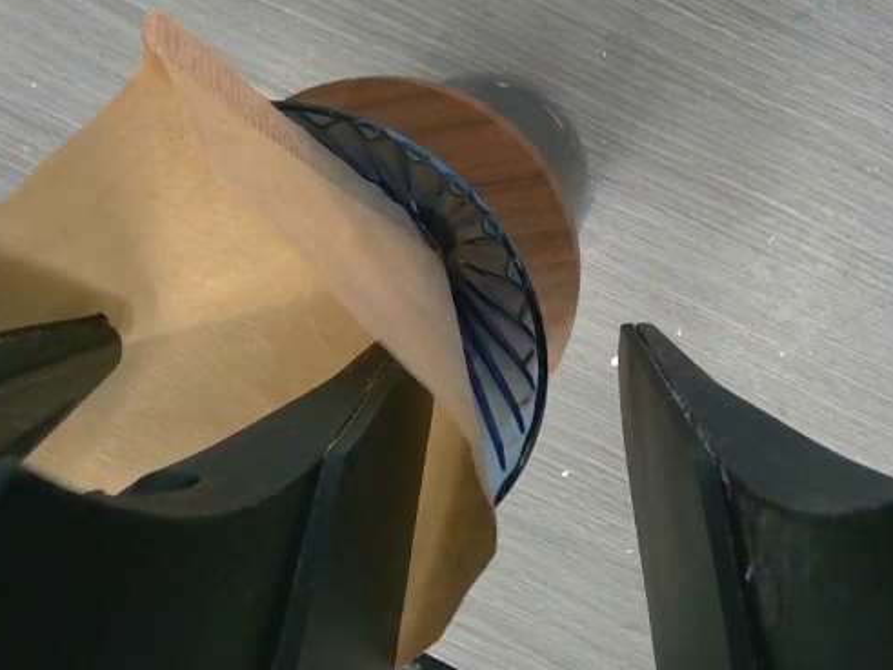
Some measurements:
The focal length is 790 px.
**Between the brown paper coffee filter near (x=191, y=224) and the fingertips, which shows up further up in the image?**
The brown paper coffee filter near (x=191, y=224) is further up in the image.

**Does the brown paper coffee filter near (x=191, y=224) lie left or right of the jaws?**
Left, judging by the image.

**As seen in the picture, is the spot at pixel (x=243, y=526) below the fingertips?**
Yes.

